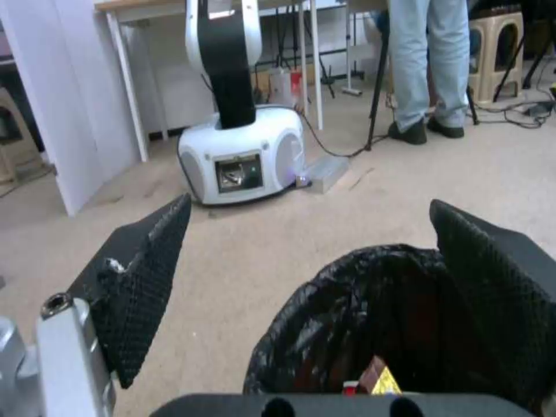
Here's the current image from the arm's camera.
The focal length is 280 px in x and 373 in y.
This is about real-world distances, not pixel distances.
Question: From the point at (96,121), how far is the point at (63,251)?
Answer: roughly 701mm

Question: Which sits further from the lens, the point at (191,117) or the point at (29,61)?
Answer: Probably the point at (191,117).

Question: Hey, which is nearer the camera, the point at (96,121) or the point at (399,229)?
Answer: Closer: the point at (399,229)

